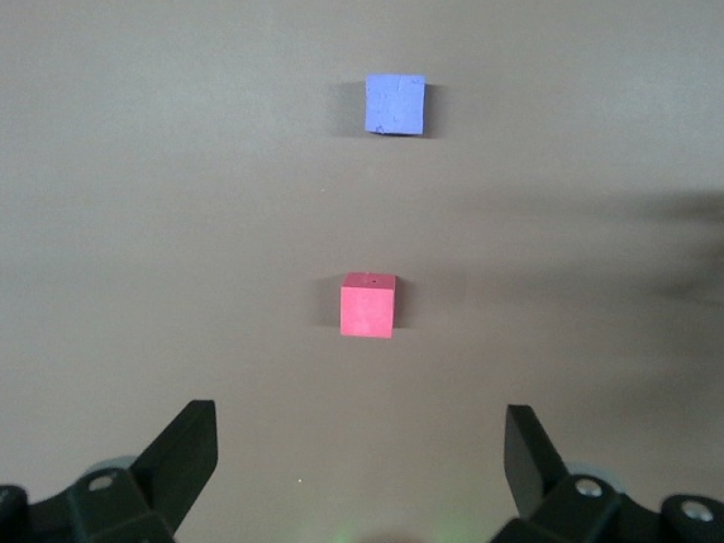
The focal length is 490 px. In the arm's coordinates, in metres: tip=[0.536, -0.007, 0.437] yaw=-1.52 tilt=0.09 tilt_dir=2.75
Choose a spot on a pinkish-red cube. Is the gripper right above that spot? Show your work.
Pinkish-red cube: pixel (367, 293)
Spot straight below the gripper: (398, 237)
Gap right in the image ≈ -0.033 m
Gap up in the image ≈ -0.054 m
Image right, in the arm's axes = (cos(yaw), sin(yaw)) = (cos(-1.52), sin(-1.52)) = (0.051, -0.999)
Image up, in the arm's axes = (-sin(yaw), cos(yaw)) = (0.999, 0.051)
Move = gap right × image right + gap up × image up = -0.033 × (0.051, -0.999) + (-0.054) × (0.999, 0.051) = (-0.056, 0.030) m
Goal = tip + move = (0.536, -0.007) + (-0.056, 0.030) = (0.480, 0.023) m
Distance to move = √((-0.056)² + 0.030²) = 0.064 m
Lined up (within 0.02 m)? 0.064 ≥ 0.02, so no
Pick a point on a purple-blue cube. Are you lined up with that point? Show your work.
Purple-blue cube: pixel (395, 96)
Spot straight below the gripper: (398, 237)
Gap right in the image ≈ 0.002 m
Gap up in the image ≈ 0.156 m
Image right, in the arm's axes = (cos(yaw), sin(yaw)) = (cos(-1.52), sin(-1.52)) = (0.051, -0.999)
Image up, in the arm's axes = (-sin(yaw), cos(yaw)) = (0.999, 0.051)
Move = gap right × image right + gap up × image up = 0.002 × (0.051, -0.999) + 0.156 × (0.999, 0.051) = (0.156, 0.006) m
Goal = tip + move = (0.536, -0.007) + (0.156, 0.006) = (0.692, -0.001) m
Distance to move = √(0.156² + 0.006²) = 0.156 m
Lined up (within 0.02 m)? 0.156 ≥ 0.02, so no
